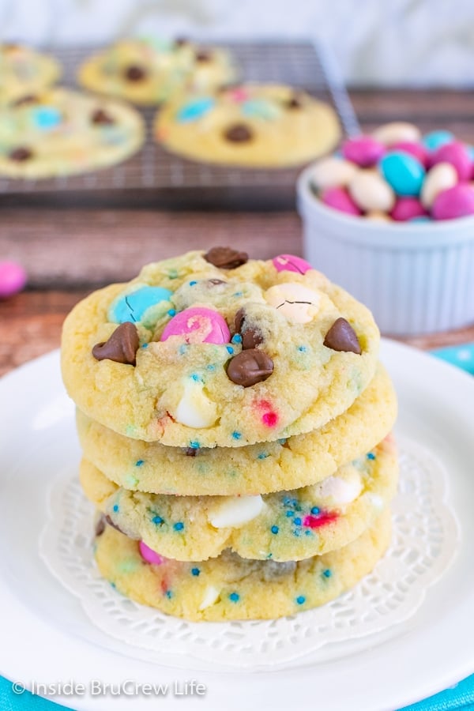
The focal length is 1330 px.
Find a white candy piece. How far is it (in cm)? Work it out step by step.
Pixel: (236, 511)
Opposite edges: (209, 521), (264, 502)
Size in pixels = sqrt((264 - 209)^2 + (521 - 502)^2) = 58 px
True size: about 1.4 cm
Distance from the camera = focal length * true size / size in pixels = 1330 * 1.4 / 58 = 32.1 cm
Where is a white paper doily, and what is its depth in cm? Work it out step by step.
Pixel: (283, 634)
Opposite edges: (84, 603), (450, 562)
Size in pixels = sqrt((450 - 84)^2 + (603 - 562)^2) = 368 px
True size: about 8.9 cm
Distance from the camera = focal length * true size / size in pixels = 1330 * 8.9 / 368 = 32.2 cm
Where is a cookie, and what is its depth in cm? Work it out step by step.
Pixel: (242, 460)
Opposite edges: (100, 470), (389, 430)
Size in pixels = sqrt((389 - 100)^2 + (470 - 430)^2) = 292 px
True size: about 6.7 cm
Distance from the camera = focal length * true size / size in pixels = 1330 * 6.7 / 292 = 30.5 cm
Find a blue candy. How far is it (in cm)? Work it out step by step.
Pixel: (137, 303)
Opposite edges: (108, 317), (168, 289)
Size in pixels = sqrt((168 - 108)^2 + (317 - 289)^2) = 66 px
True size: about 1.6 cm
Distance from the camera = focal length * true size / size in pixels = 1330 * 1.6 / 66 = 32.2 cm
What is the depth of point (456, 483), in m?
0.355
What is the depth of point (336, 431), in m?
0.309
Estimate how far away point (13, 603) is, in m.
0.304
